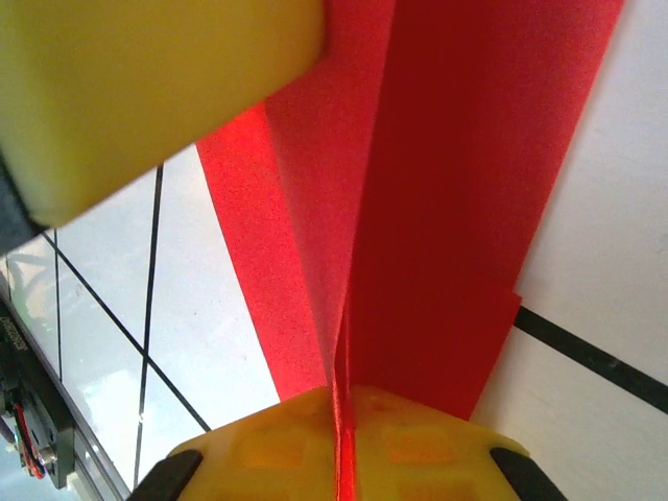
### How much is the distance from the spot at pixel (x=244, y=253) to the paper @ (x=459, y=209)?
about 6.5 cm

### How far is the spot at pixel (x=244, y=253) from where the picture was taken?
about 11.6 cm

### What depth would a depth sensor at the camera report for the paper @ (x=459, y=209)?
about 7.1 cm

### Find the depth of the spot at pixel (x=416, y=329).
about 8.1 cm

### From where the camera is, is the spot at pixel (x=117, y=436) the more distant one compared to the spot at pixel (x=528, y=70)?
yes

### Give me the range from the camera to the spot at pixel (x=491, y=344).
about 7.4 cm

### Based on this photo, what's the distance between the spot at pixel (x=117, y=436) and the spot at pixel (x=416, y=329)?
about 20.5 cm

### For this photo, is the spot at pixel (x=233, y=487) or the spot at pixel (x=190, y=262) closer to the camera?
the spot at pixel (x=233, y=487)

